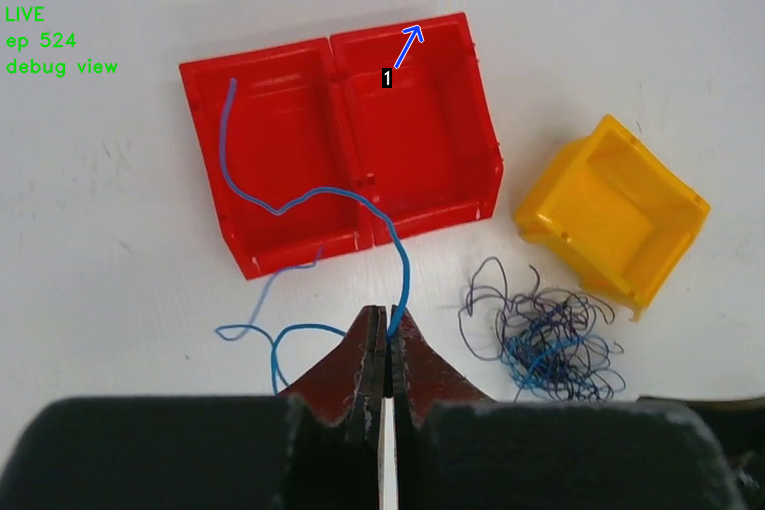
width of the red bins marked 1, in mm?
238 millimetres
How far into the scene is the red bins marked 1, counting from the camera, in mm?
383 millimetres
